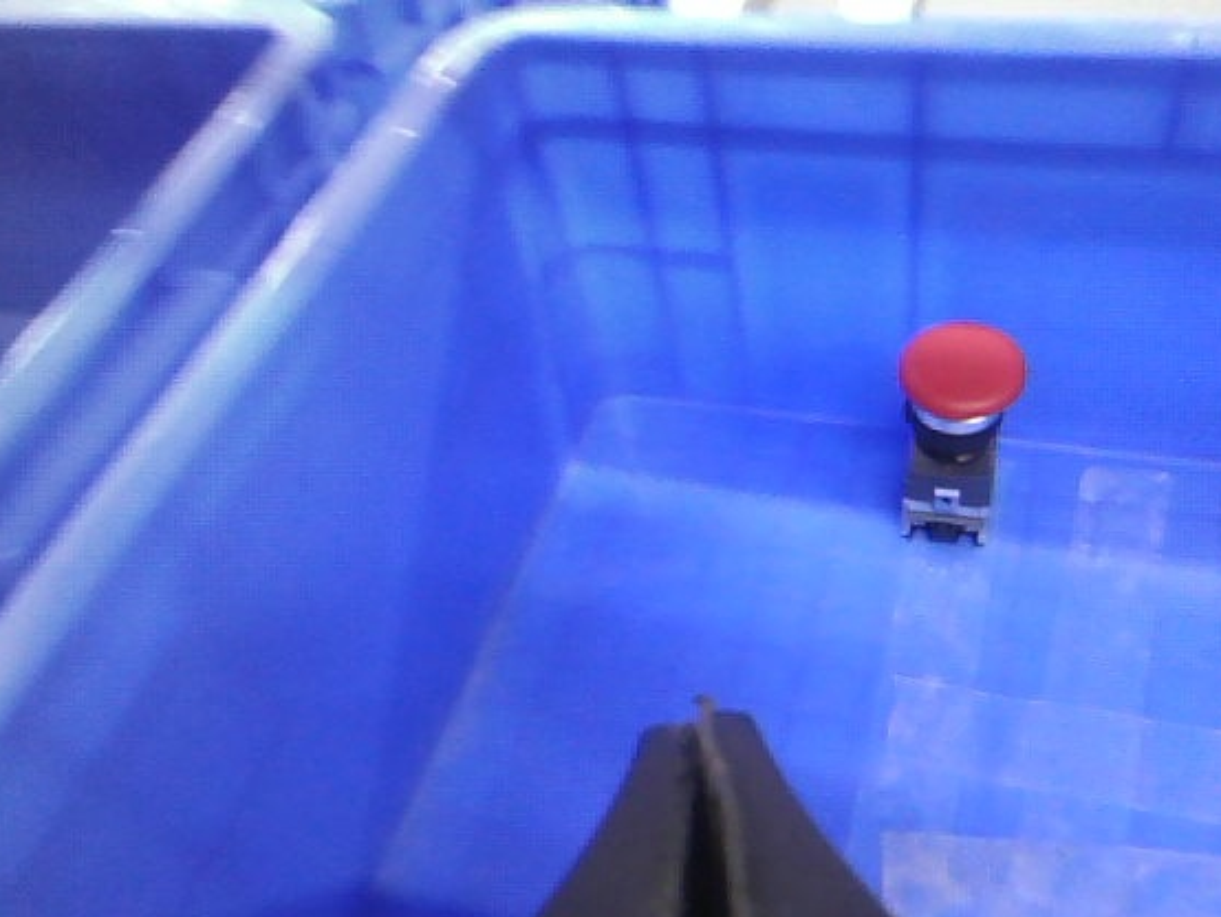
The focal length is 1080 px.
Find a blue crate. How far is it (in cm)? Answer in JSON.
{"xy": [525, 464], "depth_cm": 37.7}
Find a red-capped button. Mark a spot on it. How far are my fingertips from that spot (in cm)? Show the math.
Where the fingertips would meet: at (701, 799), depth ≈ 11.7 cm
Red-capped button: at (962, 369), depth ≈ 31.9 cm
Ahead = object depth - fingertip depth = 31.9 - 11.7 = 20.2 cm
Right of the fingertips ≈ 7.8 cm
Down from the fingertips ≈ -7.2 cm
Total distance = √(ahead² + right² + down²) = √(20.2² + 7.8² + (-7.2)²) = 22.8 cm
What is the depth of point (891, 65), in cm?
29.0
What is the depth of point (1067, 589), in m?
0.35
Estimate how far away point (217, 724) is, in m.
0.24
